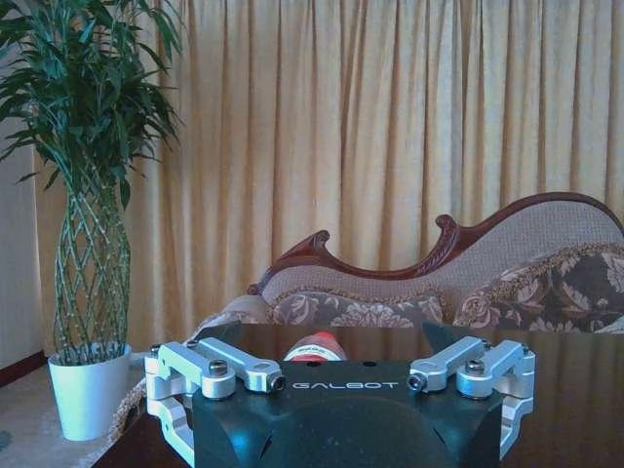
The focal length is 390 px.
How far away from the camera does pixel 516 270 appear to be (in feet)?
5.006

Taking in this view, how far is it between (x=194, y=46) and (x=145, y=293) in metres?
1.516

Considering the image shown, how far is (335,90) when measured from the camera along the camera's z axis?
2224 millimetres

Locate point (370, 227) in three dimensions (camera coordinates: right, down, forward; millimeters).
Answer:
(329, -69, 2280)

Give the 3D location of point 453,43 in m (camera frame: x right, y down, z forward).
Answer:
(0.792, -1.116, 2.170)

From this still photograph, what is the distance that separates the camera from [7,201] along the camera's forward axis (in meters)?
2.166

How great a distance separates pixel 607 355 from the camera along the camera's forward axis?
0.484 meters

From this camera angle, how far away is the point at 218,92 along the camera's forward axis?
226.4cm

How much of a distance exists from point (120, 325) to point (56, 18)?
134.3 cm

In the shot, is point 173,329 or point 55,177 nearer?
point 55,177

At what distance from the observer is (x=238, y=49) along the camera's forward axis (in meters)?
2.243

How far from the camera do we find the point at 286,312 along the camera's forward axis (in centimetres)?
149.8

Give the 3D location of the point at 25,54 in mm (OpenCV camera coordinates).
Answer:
(-1099, -705, 1448)

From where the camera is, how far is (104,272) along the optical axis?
1.680 meters

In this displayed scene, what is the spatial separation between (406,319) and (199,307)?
1361 millimetres

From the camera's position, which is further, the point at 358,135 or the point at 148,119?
the point at 358,135

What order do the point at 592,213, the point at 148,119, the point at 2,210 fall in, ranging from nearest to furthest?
the point at 592,213 → the point at 148,119 → the point at 2,210

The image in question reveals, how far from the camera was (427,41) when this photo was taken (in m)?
2.189

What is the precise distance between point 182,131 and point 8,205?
3.517ft

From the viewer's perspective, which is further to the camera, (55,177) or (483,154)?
(483,154)

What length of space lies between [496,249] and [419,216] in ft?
2.011

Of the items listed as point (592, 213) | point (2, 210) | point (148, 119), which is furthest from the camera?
point (2, 210)

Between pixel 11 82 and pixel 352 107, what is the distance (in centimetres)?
160.3
